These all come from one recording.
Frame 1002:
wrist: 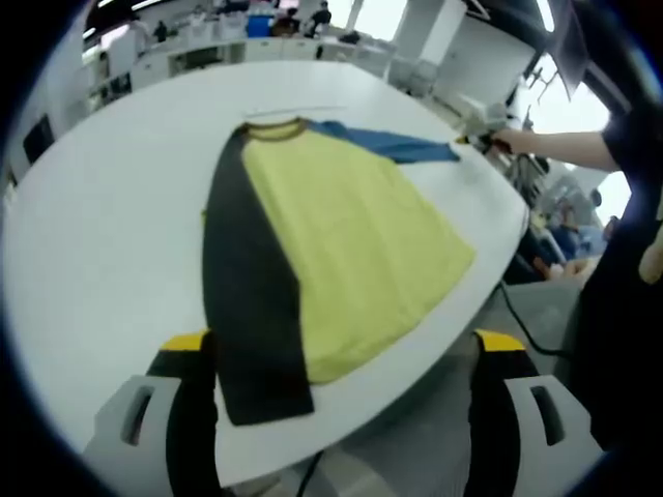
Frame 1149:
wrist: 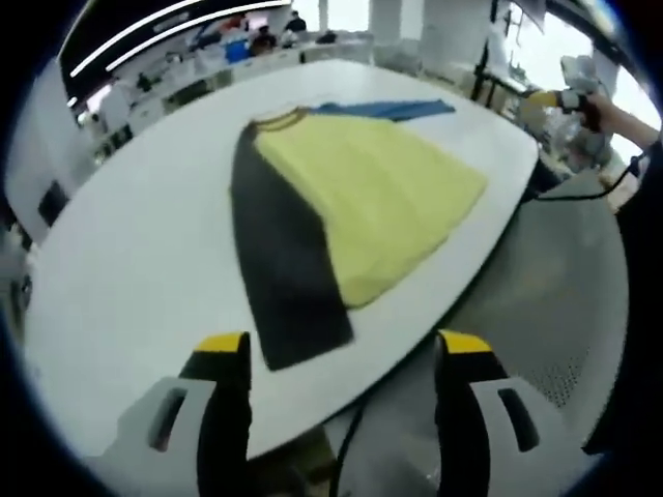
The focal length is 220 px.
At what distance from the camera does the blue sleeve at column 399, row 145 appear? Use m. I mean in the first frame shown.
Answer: 0.465 m
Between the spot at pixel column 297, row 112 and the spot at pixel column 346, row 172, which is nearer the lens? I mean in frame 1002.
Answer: the spot at pixel column 346, row 172
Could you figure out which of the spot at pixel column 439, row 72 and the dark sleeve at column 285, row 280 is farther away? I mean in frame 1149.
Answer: the spot at pixel column 439, row 72
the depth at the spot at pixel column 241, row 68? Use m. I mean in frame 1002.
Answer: 0.610 m
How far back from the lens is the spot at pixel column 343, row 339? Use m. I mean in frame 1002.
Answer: 0.215 m
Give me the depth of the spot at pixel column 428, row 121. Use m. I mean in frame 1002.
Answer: 0.655 m
